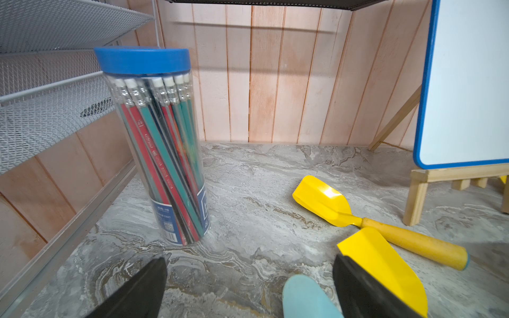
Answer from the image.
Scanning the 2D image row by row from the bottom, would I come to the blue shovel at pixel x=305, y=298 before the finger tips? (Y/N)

Y.

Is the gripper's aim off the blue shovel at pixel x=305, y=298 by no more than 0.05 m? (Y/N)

N.

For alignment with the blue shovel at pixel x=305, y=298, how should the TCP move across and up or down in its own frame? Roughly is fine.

5 cm right, 10 cm down.

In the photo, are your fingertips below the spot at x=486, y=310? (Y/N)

N.

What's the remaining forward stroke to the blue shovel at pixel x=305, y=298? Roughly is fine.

Approximately 4 cm.

